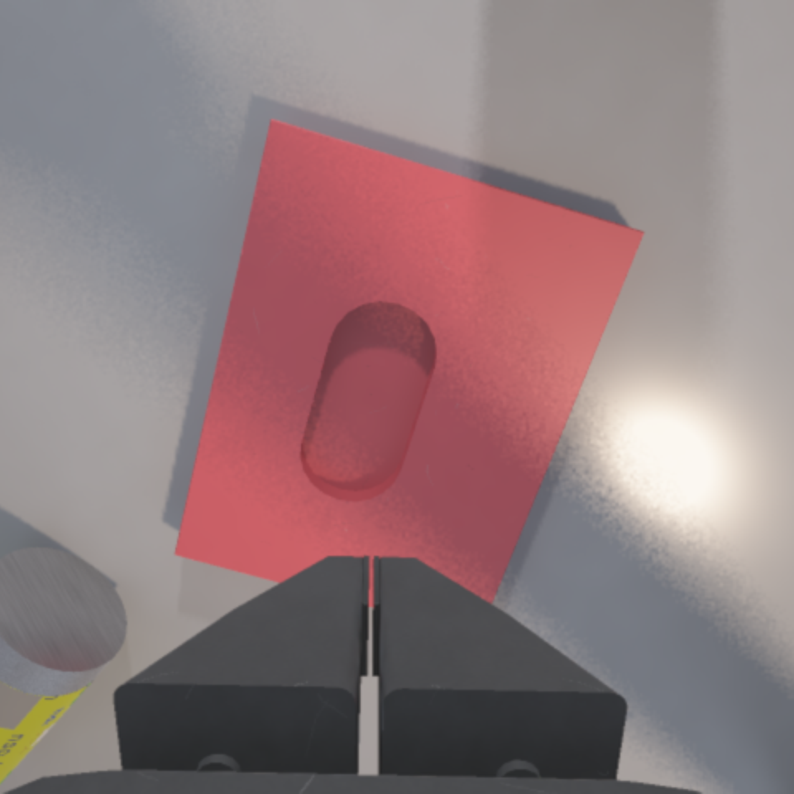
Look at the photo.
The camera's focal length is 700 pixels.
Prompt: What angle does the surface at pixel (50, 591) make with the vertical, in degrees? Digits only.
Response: 0

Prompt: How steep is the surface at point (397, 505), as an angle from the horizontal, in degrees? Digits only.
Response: 0

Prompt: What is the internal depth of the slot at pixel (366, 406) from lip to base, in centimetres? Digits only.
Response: 1

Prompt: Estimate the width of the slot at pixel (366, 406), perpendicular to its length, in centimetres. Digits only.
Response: 4

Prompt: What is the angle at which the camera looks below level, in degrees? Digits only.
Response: 71

